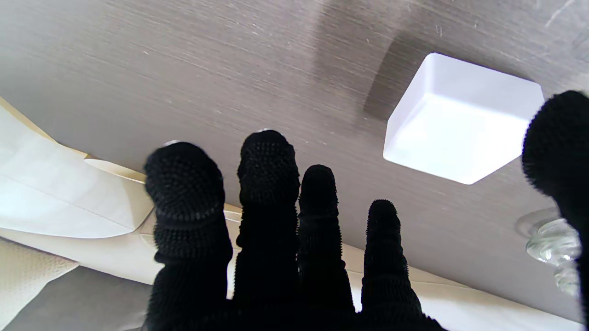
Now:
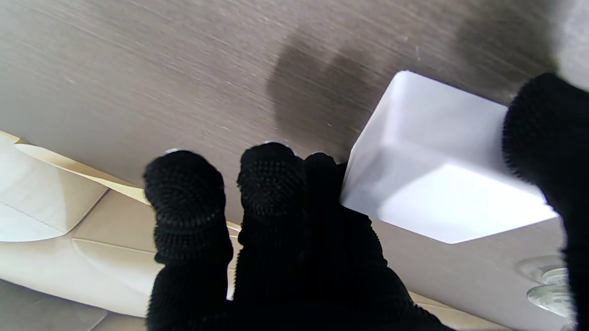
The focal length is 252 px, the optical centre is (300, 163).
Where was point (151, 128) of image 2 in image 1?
[223, 134]
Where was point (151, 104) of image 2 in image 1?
[230, 115]
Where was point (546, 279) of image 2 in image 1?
[541, 234]
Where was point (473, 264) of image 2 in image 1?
[481, 229]
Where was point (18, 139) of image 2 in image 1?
[86, 155]
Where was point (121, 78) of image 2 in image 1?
[213, 98]
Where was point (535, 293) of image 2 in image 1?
[532, 242]
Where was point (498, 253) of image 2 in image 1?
[499, 215]
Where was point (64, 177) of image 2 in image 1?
[126, 184]
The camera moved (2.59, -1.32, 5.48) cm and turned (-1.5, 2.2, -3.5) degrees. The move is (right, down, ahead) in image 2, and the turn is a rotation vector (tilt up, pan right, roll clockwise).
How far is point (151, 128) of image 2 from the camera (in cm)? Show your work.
Same point in image 1: (223, 134)
Lens distortion: small
Without the rotation = (223, 134) rotated by (1.5, -2.2, 3.5) degrees = (214, 122)
Parallax in x = 214 - 151 = 63 px
Pixels from centre = 214 - 300 = -86 px
Depth = (focal length × move right - pixels from centre × move ahead) / parallax = (252 × 2.59 - (-86) × 5.48) / 63 = (652.68 - (-471.28)) / 63 = 1123.96 / 63 = 17.8 cm
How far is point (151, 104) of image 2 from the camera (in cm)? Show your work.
Same point in image 1: (230, 115)
Lens distortion: small
Without the rotation = (230, 115) rotated by (1.5, -2.2, 3.5) degrees = (222, 103)
Parallax in x = 222 - 151 = 71 px
Pixels from centre = 222 - 300 = -78 px
Depth = (focal length × move right - pixels from centre × move ahead) / parallax = (252 × 2.59 - (-78) × 5.48) / 71 = (652.68 - (-427.44)) / 71 = 1080.12 / 71 = 15.2 cm
